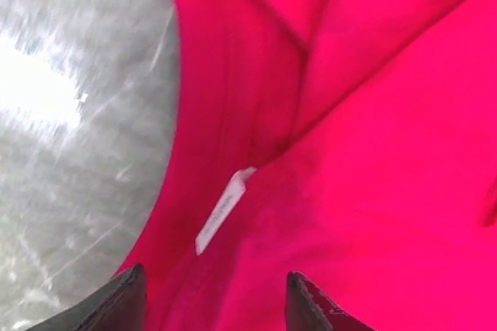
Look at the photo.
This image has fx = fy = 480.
To place the cloth @ (416,85) at the white size label, which direction across the image would it travel, left or right?
left

To reach the cloth @ (416,85), which vertical direction in the picture must the white size label travel?
up

